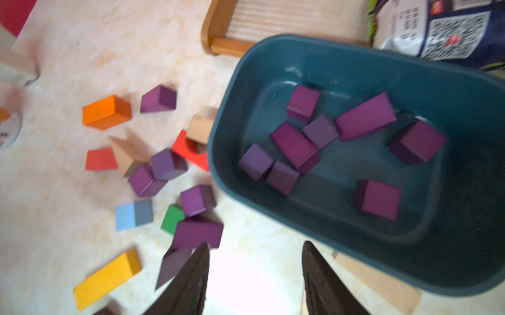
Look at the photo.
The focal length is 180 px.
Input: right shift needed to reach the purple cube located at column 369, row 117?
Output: yes
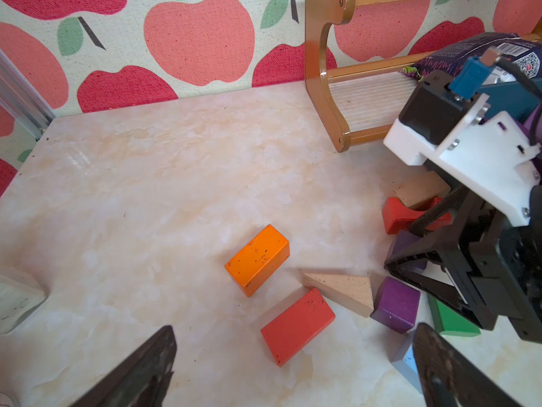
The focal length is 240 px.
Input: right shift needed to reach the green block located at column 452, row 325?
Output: yes
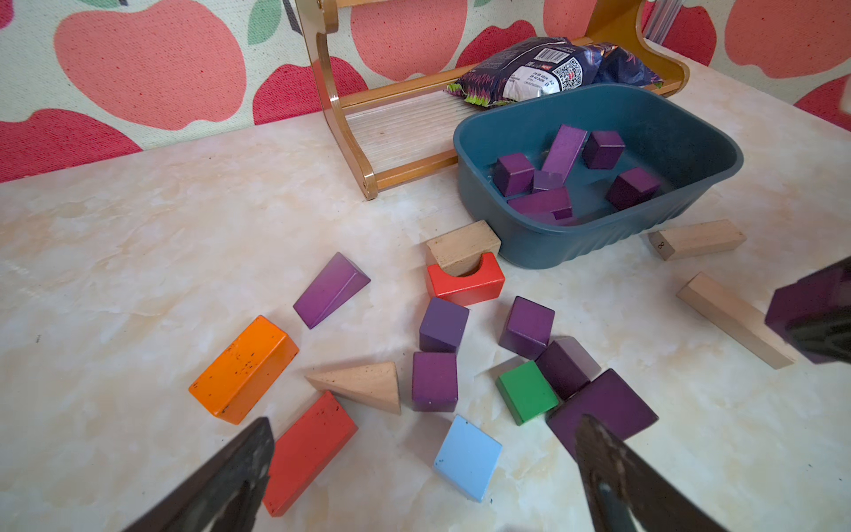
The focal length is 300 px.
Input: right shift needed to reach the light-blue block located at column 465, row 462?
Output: yes
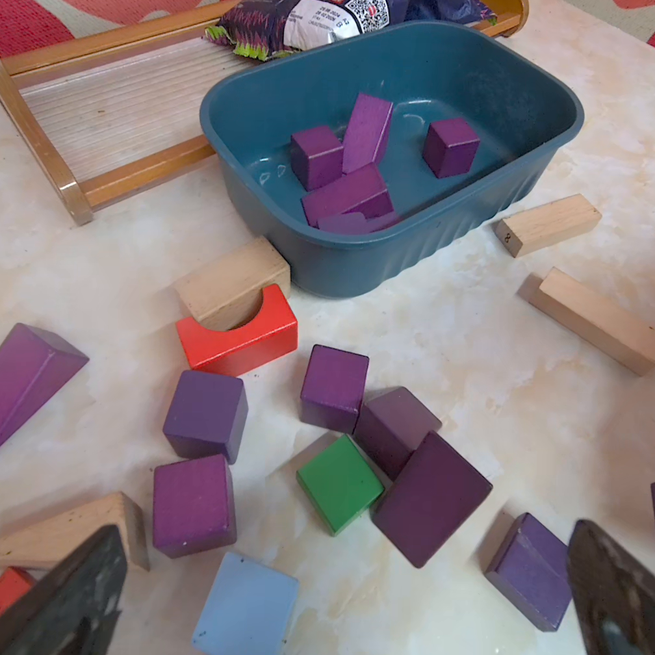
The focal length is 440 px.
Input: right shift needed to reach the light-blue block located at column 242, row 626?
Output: no
